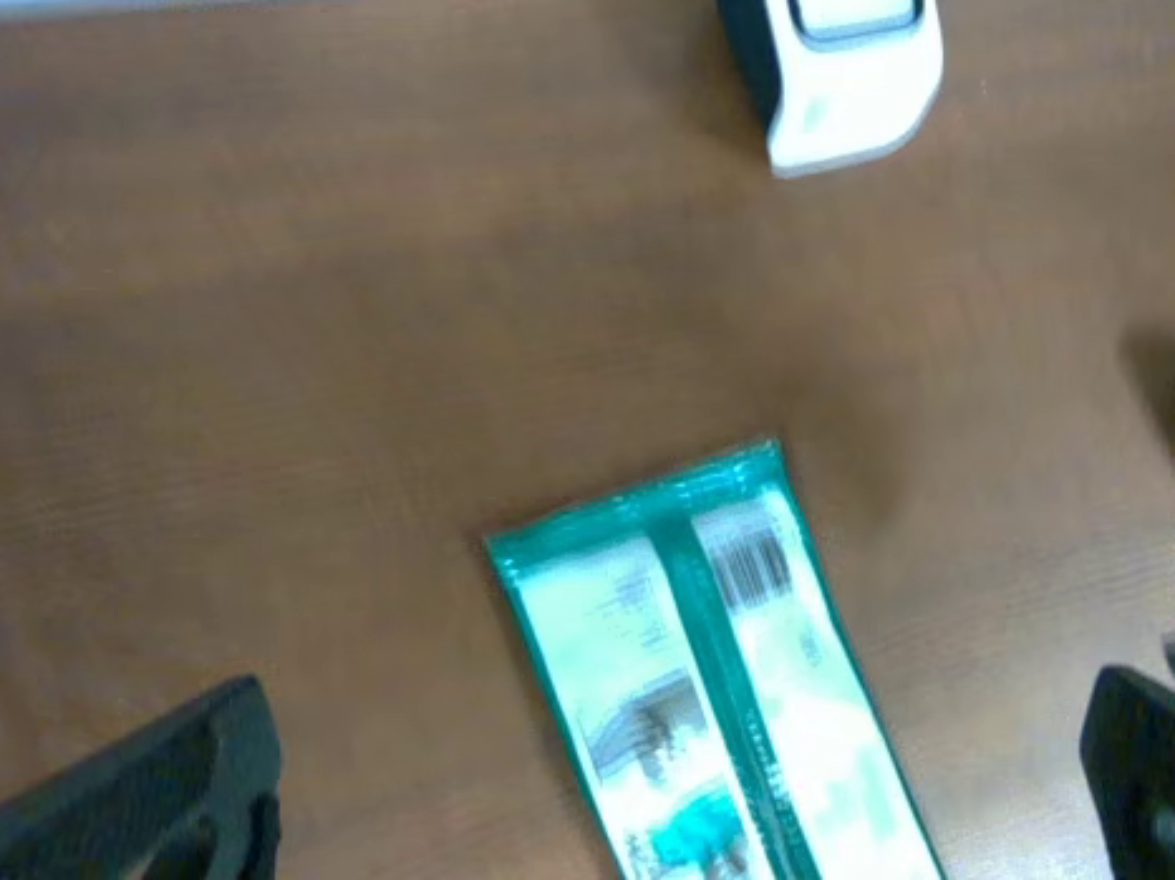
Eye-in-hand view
camera depth of the barcode at x=747, y=555 = 37 centimetres
the barcode at x=747, y=555_width = 3 centimetres
